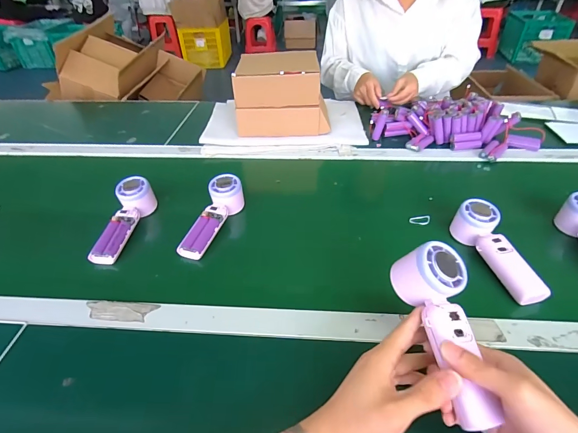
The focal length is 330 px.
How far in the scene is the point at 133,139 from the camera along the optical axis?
2.740 ft

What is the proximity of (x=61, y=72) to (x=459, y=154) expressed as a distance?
1289 mm

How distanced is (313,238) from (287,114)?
39.5 cm

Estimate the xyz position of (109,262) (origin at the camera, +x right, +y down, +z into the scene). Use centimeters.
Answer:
(-27.5, 7.1, 51.1)

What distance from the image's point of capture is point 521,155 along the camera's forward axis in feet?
2.351

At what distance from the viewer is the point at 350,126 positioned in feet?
2.759

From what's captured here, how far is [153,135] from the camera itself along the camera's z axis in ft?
2.754

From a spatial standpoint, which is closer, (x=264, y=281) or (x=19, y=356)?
(x=19, y=356)

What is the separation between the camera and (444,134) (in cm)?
76.1

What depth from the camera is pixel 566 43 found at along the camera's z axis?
1101 millimetres

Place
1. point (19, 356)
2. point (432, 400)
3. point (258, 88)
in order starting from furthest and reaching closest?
point (258, 88) → point (19, 356) → point (432, 400)

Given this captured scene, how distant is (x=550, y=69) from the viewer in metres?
1.194

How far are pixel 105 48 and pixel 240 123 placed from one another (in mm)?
877

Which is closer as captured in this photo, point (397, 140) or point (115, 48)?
point (397, 140)

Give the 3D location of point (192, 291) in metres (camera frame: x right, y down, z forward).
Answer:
(-0.262, 0.202, 0.904)

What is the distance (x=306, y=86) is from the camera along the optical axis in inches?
28.97

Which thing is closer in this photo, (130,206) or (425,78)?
(130,206)

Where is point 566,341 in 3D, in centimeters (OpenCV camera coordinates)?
(33.1, 14.9, 39.8)

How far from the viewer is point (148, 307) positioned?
0.452m

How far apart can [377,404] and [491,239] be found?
0.333 metres

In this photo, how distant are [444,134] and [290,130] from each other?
0.352 meters

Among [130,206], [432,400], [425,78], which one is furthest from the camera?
[425,78]

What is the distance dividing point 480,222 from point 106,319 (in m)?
0.542
